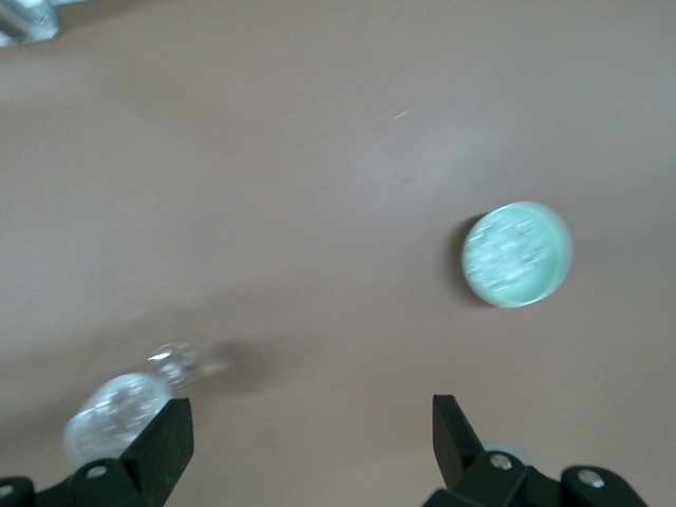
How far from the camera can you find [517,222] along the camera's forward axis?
1.811ft

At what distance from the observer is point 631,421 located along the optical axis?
613mm

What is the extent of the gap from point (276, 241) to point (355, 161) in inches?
6.08

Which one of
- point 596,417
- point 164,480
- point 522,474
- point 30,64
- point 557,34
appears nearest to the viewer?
point 522,474

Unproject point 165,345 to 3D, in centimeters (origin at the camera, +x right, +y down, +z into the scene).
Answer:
(-24.1, 12.5, 56.1)

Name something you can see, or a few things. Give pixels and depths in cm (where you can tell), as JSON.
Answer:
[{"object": "bowl", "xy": [519, 255], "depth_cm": 55.7}, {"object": "glass", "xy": [125, 406]}]

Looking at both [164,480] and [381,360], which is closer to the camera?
[164,480]

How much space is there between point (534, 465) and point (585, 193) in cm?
41.0

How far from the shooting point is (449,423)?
0.411ft

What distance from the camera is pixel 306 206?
0.560 metres

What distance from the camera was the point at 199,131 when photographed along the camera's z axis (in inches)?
21.44

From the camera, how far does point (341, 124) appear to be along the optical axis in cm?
55.6

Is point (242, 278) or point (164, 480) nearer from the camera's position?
point (164, 480)

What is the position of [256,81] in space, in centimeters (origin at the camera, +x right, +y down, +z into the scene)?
(-11.3, -23.2, 54.5)

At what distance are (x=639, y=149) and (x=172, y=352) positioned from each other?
723 mm

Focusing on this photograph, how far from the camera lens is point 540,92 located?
0.569 metres

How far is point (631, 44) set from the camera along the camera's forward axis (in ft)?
1.876

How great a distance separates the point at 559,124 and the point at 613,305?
0.277 m
